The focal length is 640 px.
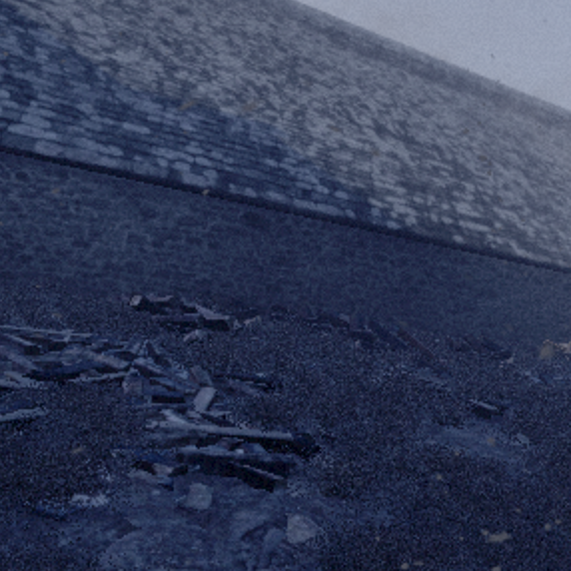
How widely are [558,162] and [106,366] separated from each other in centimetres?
1836

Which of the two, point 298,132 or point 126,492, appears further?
point 298,132

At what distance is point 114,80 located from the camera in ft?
50.2

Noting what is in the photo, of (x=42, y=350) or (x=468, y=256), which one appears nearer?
(x=42, y=350)

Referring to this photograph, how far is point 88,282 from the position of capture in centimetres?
1409

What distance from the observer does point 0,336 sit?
9.92 metres

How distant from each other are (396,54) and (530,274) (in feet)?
30.0

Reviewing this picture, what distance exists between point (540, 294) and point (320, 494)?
44.9 ft

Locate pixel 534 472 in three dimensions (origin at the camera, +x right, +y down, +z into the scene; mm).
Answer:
(2990, 2249, 7131)

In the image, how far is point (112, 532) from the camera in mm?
5155

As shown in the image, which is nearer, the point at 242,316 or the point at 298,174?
the point at 242,316

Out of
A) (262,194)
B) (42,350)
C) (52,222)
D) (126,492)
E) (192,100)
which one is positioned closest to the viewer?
(126,492)

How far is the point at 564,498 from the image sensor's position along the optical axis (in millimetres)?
6008

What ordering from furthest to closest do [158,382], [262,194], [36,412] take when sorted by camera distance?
[262,194] > [158,382] > [36,412]

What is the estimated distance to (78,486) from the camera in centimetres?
548

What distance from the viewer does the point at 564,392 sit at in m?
11.7

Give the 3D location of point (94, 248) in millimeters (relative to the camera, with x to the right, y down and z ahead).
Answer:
(-3663, -684, 14018)

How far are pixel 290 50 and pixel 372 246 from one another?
6.86 metres

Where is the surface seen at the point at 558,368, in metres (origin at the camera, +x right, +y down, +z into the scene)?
(6.98, 2.11, 15.24)

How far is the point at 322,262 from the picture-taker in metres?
15.6

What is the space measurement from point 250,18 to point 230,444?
15437mm

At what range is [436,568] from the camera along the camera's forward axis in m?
4.60

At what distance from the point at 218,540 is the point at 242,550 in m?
0.27
